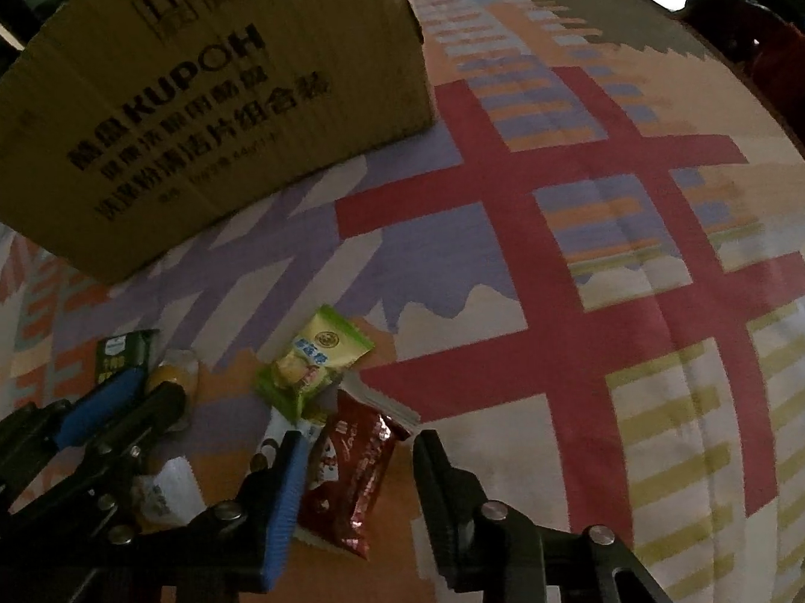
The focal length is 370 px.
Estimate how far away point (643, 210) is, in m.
0.13
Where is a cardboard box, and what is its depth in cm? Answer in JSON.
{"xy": [226, 63], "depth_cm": 10.8}
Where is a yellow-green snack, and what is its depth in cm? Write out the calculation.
Pixel: (329, 343)
Opposite edges: (273, 405), (350, 323)
Size in pixels = √((350 − 273)² + (405 − 323)²) = 112 px
True size ≈ 4.6 cm
Depth = focal length × true size / size in pixels = 370 × 4.6 / 112 = 15.2 cm
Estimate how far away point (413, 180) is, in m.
0.17
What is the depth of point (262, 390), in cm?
15.1
